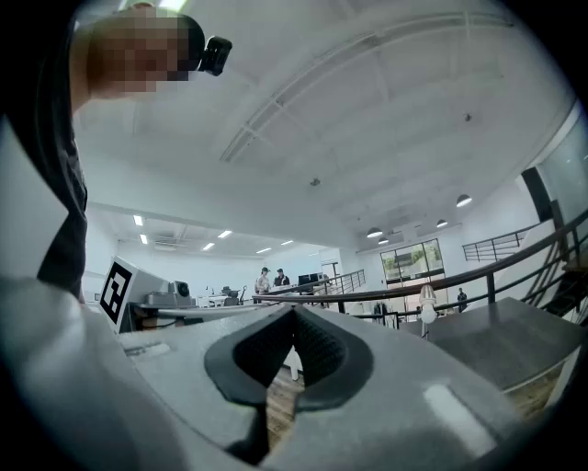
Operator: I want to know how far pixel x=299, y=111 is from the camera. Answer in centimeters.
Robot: Approx. 179.3 cm
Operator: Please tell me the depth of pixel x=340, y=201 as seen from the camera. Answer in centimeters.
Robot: Approx. 448.0 cm
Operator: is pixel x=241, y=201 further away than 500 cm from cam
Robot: No
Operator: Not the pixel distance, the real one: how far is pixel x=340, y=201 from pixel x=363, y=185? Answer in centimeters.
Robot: Approx. 95.2 cm
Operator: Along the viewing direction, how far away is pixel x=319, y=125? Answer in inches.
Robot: Approx. 81.7 in
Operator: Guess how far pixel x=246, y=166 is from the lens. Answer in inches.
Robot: Approx. 102.6 in
